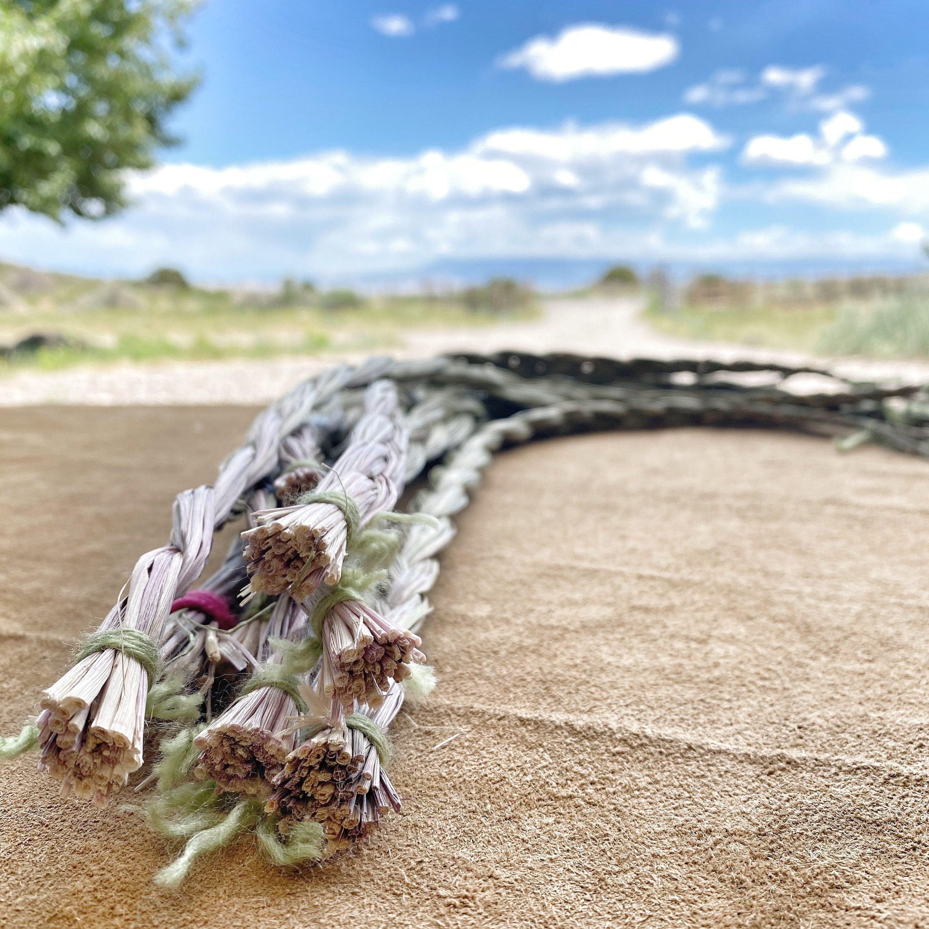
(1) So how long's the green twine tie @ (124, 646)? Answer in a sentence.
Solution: The physical length of the green twine tie @ (124, 646) comes to roughly 0.7 inches.
